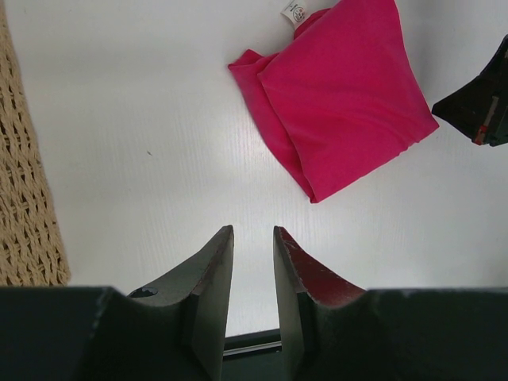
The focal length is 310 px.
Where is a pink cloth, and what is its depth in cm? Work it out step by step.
Pixel: (337, 106)
Edge pixels: (263, 137), (406, 58)
Apparent size = √((406 − 263)² + (137 − 58)²) = 163 px
Physical size ≈ 17.8 cm
Depth = focal length × physical size / apparent size = 310 × 17.8 / 163 = 33.9 cm
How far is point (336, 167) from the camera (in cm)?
36.1
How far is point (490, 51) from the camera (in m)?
0.410
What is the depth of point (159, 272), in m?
0.405
